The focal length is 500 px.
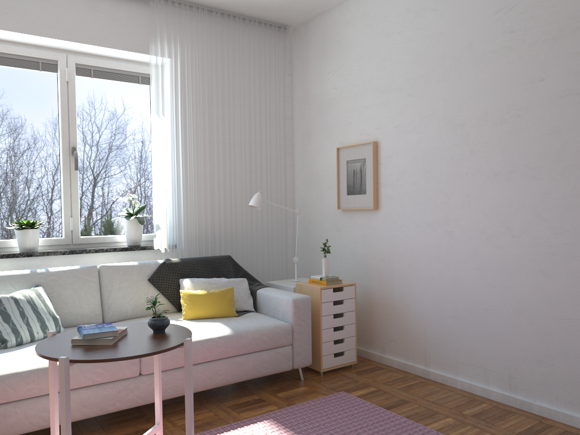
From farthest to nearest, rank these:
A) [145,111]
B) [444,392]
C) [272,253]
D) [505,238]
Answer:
1. [272,253]
2. [145,111]
3. [444,392]
4. [505,238]

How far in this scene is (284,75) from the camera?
461 centimetres

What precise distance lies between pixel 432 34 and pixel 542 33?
80 cm

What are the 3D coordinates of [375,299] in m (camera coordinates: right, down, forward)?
(0.68, 0.58, 3.96)

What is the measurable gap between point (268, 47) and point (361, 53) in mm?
941

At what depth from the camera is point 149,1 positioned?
391 centimetres

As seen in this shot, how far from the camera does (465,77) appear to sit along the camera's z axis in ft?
10.6

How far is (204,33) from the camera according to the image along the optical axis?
4.16 metres

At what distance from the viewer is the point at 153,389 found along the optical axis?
112 inches

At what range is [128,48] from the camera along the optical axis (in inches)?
153

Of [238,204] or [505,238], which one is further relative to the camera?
[238,204]

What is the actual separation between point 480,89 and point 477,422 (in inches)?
78.1

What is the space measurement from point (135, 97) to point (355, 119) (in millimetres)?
1831

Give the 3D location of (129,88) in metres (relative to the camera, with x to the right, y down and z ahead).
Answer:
(-1.32, -1.14, 4.14)

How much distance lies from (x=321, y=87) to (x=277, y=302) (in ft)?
6.54

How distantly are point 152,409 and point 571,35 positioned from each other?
3191 millimetres

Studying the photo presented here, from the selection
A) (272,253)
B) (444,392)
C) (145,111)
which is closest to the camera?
(444,392)

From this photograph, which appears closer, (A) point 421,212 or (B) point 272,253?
(A) point 421,212

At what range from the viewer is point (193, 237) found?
13.5ft

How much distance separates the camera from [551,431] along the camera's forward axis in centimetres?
267

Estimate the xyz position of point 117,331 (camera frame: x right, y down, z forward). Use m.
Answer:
(-0.70, 0.43, 2.04)

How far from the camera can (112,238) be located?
404 cm

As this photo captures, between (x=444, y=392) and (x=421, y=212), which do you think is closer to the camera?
(x=444, y=392)
